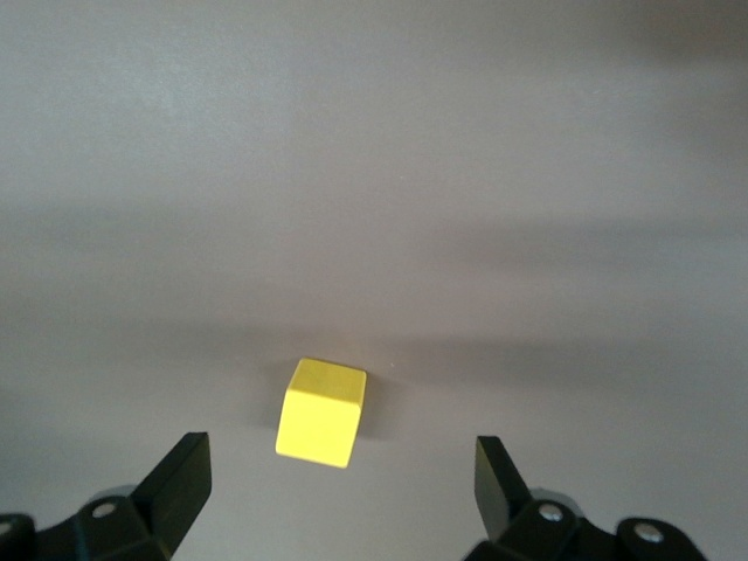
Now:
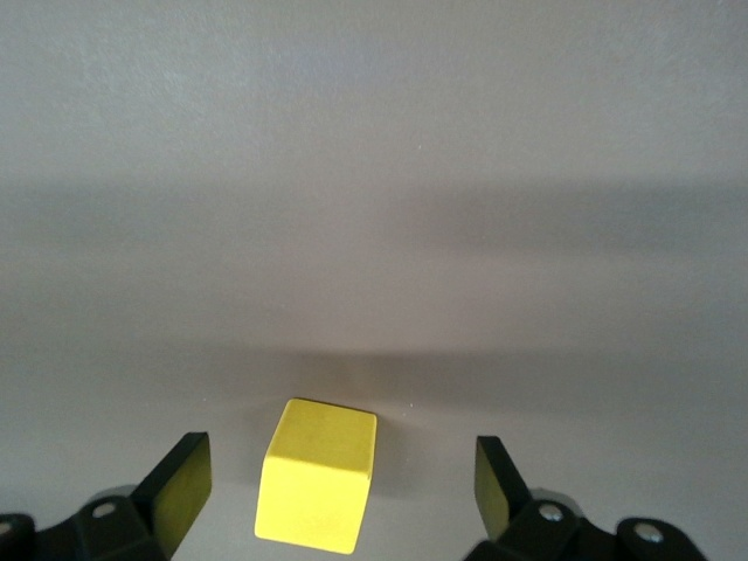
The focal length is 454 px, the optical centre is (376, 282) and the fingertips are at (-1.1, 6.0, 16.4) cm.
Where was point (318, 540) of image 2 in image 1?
[321, 456]
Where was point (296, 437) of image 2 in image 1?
[308, 380]
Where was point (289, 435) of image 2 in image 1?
[303, 378]
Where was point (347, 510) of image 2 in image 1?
[343, 432]
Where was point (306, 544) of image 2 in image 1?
[313, 459]
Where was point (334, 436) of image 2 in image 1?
[335, 381]
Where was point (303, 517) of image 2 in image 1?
[311, 437]
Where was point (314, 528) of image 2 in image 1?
[319, 447]
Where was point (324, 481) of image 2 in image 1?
[327, 409]
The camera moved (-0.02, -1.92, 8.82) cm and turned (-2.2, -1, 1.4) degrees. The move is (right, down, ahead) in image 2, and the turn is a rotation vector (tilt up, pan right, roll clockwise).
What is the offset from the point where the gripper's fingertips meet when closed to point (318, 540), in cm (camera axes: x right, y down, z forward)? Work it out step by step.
Same point in image 1: (321, 456)
Lens distortion: small
Without the rotation = (321, 456) rotated by (2.2, 1, -1.4) degrees = (334, 437)
Parallax in y = 437 - 540 = -103 px
Pixels from centre = 437 - 282 = 155 px
Depth = (focal length * move down - pixels from centre * move ahead) / parallax = (454 * (-1.92) - 155 * 8.82) / (-103) = (-871.68 - 1367.1) / (-103) = -2238.78 / (-103) = 21.7 cm
Right of the camera: about -2.8 cm
Down from the camera: about 12.5 cm
From the fingertips = (right, down, depth) - fingertips = (-2.8, 12.5, 21.7) - (-1.1, 6.0, 16.4) = (-1.7, 6.5, 5.3) cm
Would the fingertips close on that exact spot? no
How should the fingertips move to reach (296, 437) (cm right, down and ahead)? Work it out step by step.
Same point in image 1: (308, 380)
Lens distortion: small
Without the rotation = (308, 380) rotated by (2.2, 1, -1.4) degrees = (319, 363)
Parallax in y = 363 - 437 = -74 px
Pixels from centre = 363 - 282 = 81 px
Depth = (focal length * move down - pixels from centre * move ahead) / parallax = (454 * (-1.92) - 81 * 8.82) / (-74) = (-871.68 - 714.42) / (-74) = -1586.1 / (-74) = 21.4 cm
Right of the camera = (x - centre x) * depth / focal length = (296 - 376) * 21.4 / 454 = -3.8 cm
Down from the camera = (y - centre y) * depth / focal length = (437 - 282) * 21.4 / 454 = 7.3 cm
From the fingertips = (right, down, depth) - fingertips = (-3.8, 7.3, 21.4) - (-1.1, 6.0, 16.4) = (-2.7, 1.3, 5.0) cm
Would the fingertips close on that exact spot? no
